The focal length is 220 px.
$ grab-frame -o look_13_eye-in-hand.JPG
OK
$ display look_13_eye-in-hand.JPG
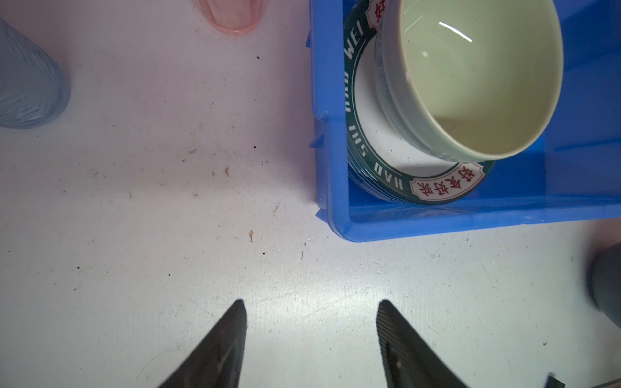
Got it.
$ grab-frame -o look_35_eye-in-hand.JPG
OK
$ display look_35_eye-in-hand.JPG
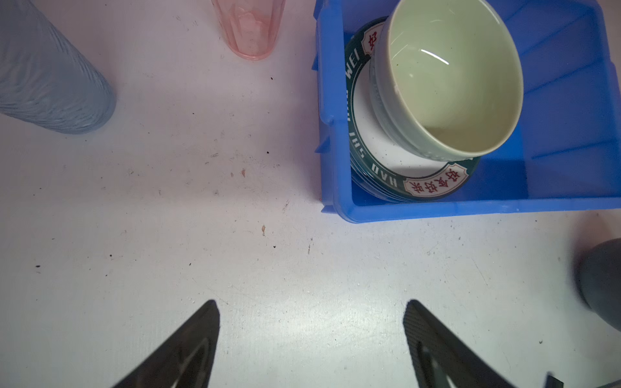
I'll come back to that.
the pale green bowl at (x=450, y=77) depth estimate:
0.250m.
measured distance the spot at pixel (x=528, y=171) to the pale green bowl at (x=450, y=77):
0.218m.
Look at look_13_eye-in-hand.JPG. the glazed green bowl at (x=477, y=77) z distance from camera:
0.208m.
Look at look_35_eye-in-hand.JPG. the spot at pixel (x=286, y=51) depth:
0.271m.
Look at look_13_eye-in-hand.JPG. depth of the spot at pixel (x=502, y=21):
0.184m.
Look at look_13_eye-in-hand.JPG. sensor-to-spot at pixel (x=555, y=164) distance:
0.296m.
